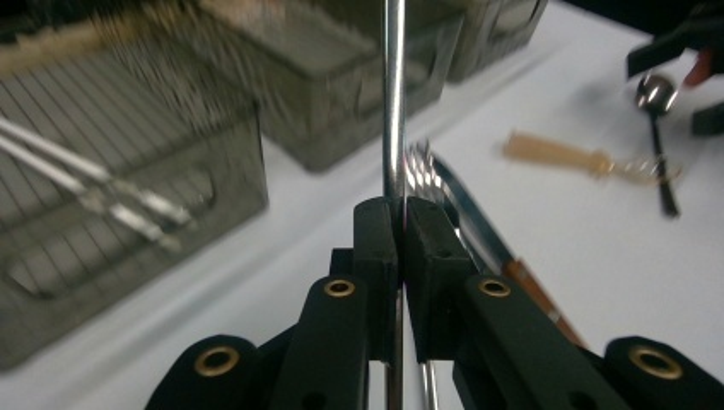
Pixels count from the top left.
### In the actual world, the spot at 629,74 is how far from the spot at 226,140, in inches? A rough figure will do. Number only.
13

### The spot at 279,69 vs the spot at 685,193, which is nearer the lens?
spot at 279,69

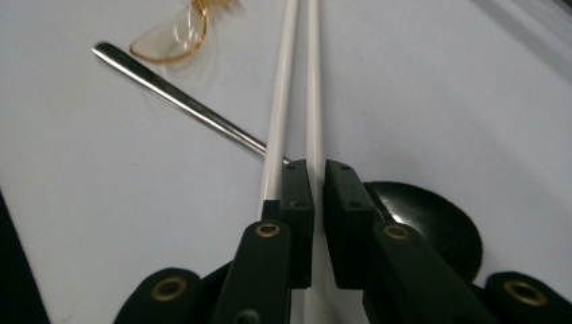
### In the actual world, the spot at 320,250 is how far from the spot at 416,88, in inches? A rough figure will do. Number only.
3

### The spot at 479,165 vs the spot at 432,22, which is nearer the lens?
spot at 479,165

